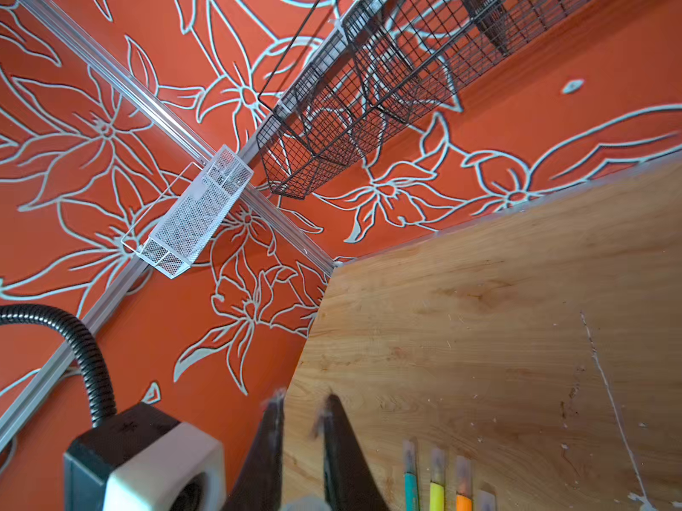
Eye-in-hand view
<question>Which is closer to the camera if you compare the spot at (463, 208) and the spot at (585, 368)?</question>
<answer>The spot at (585, 368).</answer>
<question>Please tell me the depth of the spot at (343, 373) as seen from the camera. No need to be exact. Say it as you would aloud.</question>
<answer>Fifty-eight centimetres.</answer>
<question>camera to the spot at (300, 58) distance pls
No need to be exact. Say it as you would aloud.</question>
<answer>Forty-six centimetres.</answer>
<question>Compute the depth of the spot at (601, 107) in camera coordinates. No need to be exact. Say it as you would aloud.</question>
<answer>Forty-two centimetres.</answer>
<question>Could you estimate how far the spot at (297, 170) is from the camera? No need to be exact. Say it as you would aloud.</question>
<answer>Sixty-one centimetres.</answer>
